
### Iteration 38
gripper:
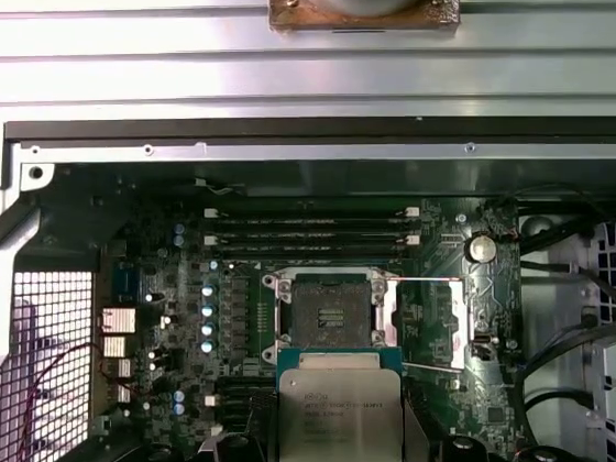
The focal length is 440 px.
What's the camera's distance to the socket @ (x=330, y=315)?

32.3 cm

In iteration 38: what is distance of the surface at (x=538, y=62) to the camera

35.5 cm

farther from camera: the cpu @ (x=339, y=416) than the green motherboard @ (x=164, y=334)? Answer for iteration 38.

no


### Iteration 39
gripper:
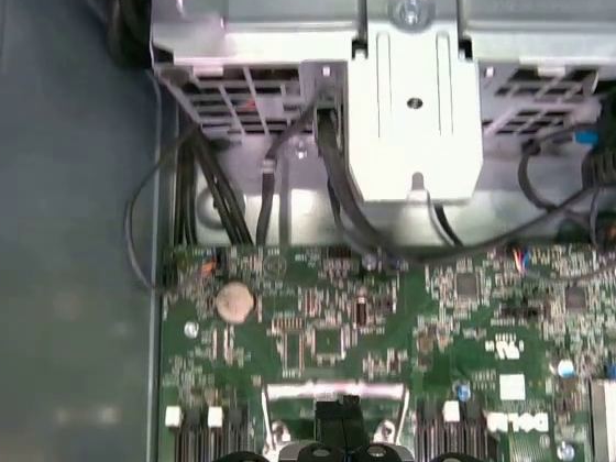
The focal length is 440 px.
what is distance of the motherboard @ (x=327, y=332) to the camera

22.9 cm

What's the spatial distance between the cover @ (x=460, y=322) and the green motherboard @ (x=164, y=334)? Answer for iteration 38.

22.3 cm

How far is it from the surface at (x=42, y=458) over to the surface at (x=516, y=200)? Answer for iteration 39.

24.8 cm


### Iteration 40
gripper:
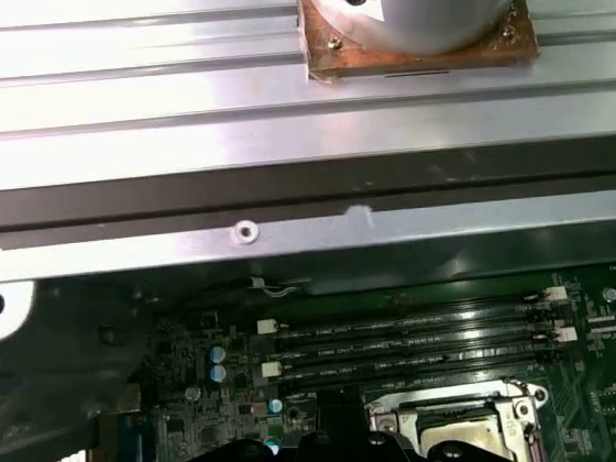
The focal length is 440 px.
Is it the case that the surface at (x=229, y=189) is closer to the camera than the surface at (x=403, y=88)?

yes

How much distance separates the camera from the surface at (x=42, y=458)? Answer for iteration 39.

13.3 cm


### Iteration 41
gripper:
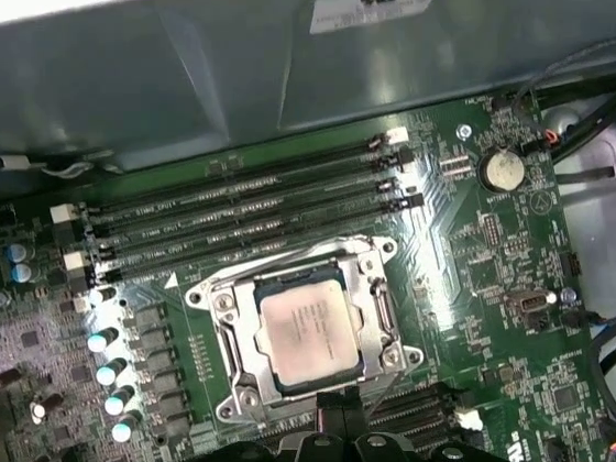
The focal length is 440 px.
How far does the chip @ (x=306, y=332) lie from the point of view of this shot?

20.0 cm

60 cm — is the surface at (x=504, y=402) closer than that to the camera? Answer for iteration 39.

yes

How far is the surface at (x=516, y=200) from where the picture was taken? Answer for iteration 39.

24.8 cm

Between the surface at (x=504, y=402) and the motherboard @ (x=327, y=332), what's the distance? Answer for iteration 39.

9.9 cm

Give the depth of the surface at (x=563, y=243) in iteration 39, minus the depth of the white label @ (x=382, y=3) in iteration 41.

13.6 cm

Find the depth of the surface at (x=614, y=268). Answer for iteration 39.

23.0 cm

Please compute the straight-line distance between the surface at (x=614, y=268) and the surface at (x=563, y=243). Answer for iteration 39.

2.9 cm

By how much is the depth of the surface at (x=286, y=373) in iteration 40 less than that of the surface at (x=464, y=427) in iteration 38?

9.9 cm

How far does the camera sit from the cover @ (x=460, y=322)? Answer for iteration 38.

32.3 cm

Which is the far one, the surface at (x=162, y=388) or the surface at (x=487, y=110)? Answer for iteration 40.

the surface at (x=487, y=110)

